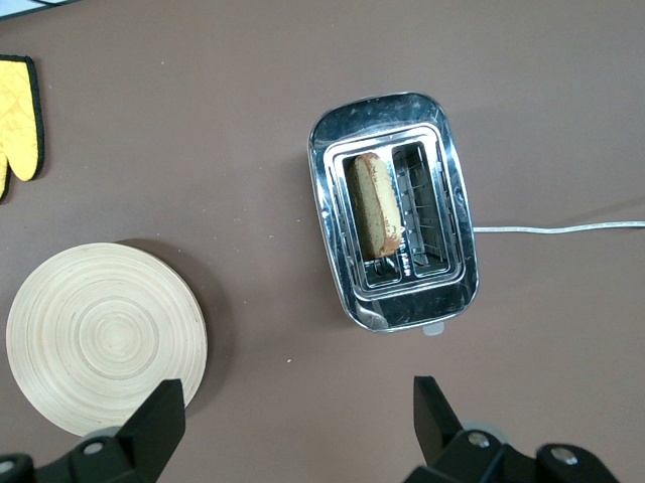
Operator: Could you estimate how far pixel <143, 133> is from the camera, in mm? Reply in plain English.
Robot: The estimated depth of pixel <143, 133> from the camera is 592 mm.
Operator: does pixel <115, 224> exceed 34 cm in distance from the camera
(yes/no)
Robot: yes
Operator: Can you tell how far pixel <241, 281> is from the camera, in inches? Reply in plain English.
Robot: Pixel <241, 281> has a depth from the camera of 23.7 in.
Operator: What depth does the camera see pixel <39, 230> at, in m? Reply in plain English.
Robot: In camera coordinates, pixel <39, 230> has a depth of 0.609 m.
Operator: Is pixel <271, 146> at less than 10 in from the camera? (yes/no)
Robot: no
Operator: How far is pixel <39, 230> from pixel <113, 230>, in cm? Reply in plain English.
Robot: Pixel <39, 230> and pixel <113, 230> are 11.9 cm apart.
